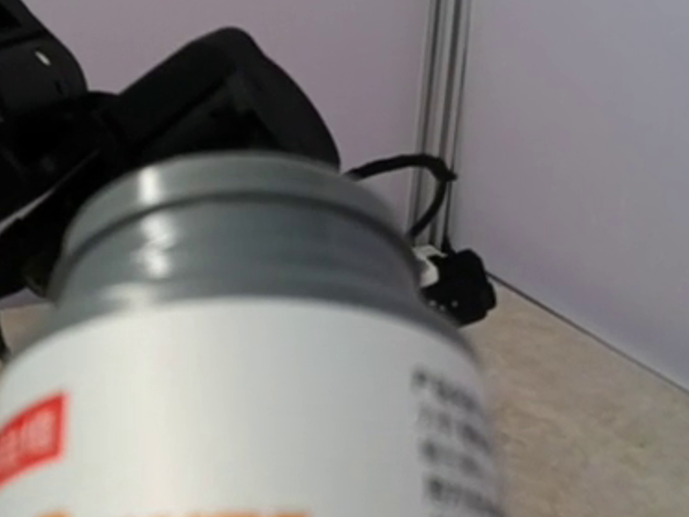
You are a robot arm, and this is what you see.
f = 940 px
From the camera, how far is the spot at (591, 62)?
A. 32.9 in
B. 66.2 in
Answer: A.
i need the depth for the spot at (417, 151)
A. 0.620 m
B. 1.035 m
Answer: B.
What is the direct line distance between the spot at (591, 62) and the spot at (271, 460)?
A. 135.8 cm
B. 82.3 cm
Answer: B.
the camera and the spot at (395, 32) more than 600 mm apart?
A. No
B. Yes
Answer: B.
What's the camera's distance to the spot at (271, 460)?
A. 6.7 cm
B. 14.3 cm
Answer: A.
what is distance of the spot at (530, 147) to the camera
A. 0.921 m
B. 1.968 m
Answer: A.
